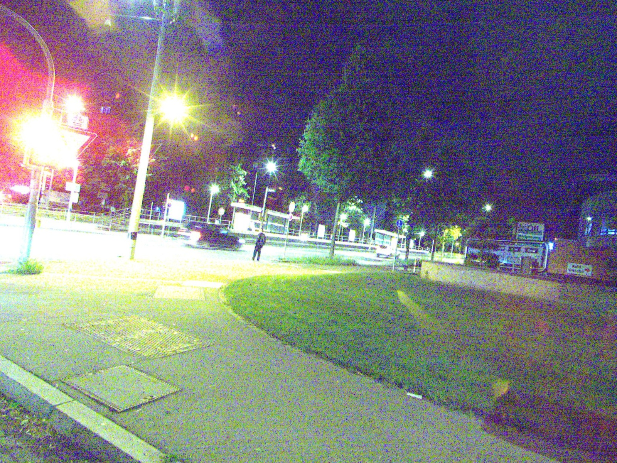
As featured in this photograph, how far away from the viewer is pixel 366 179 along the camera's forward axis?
22.9 m

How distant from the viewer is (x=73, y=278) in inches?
348

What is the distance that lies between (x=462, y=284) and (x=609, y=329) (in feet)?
8.64

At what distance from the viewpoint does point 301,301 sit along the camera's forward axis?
6956 millimetres

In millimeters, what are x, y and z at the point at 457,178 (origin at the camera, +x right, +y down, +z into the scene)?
(16148, -5492, 40592)

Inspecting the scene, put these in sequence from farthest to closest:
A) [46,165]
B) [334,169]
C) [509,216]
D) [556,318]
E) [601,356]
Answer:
1. [509,216]
2. [334,169]
3. [46,165]
4. [556,318]
5. [601,356]

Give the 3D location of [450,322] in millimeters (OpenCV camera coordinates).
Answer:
(2154, 1322, 5632)

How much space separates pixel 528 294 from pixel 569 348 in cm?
269

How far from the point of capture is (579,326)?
5.50m

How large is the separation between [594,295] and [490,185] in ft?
183

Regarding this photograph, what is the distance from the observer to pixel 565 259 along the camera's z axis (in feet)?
179

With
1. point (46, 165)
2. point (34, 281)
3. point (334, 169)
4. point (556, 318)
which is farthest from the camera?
point (334, 169)

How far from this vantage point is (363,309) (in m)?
6.27

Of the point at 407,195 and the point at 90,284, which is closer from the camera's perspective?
the point at 90,284

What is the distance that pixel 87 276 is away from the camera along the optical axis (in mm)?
9147

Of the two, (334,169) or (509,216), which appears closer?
(334,169)

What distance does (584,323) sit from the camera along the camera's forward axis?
5.64 m

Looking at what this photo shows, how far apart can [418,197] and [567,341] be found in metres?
30.0

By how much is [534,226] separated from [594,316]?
5942 centimetres

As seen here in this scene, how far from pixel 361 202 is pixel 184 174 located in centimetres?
4450

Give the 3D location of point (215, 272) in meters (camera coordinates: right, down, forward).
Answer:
(-2.96, 1.25, 12.28)

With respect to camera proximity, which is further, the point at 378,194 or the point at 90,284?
the point at 378,194

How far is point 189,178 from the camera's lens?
6363 centimetres
